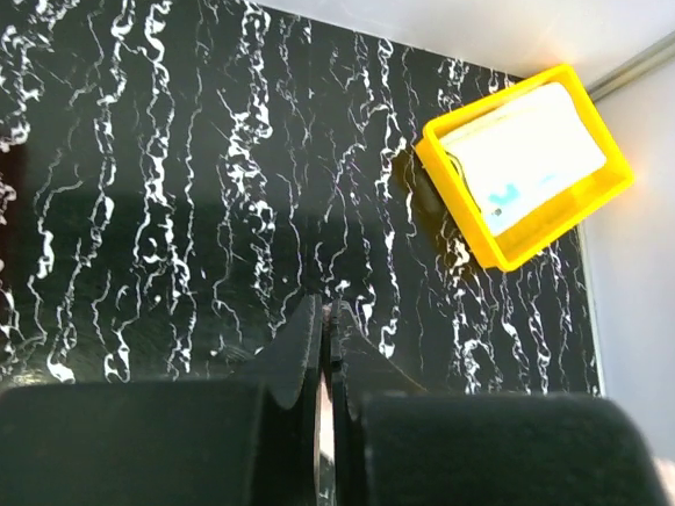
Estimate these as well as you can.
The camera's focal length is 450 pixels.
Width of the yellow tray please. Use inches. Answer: About 9.7 in.
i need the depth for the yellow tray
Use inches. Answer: About 27.1 in.
